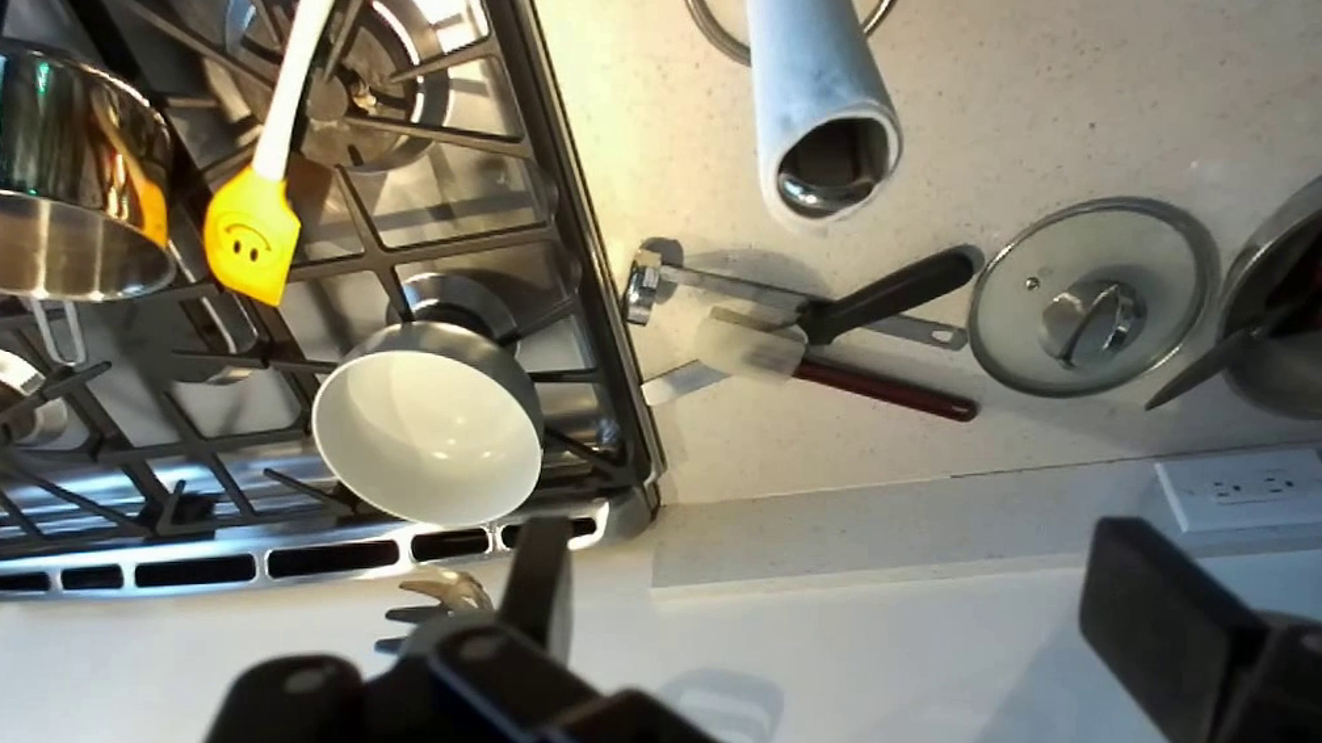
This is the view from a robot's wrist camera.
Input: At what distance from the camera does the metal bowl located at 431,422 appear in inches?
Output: 31.1 inches
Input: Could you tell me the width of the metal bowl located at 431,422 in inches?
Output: 7.2 inches
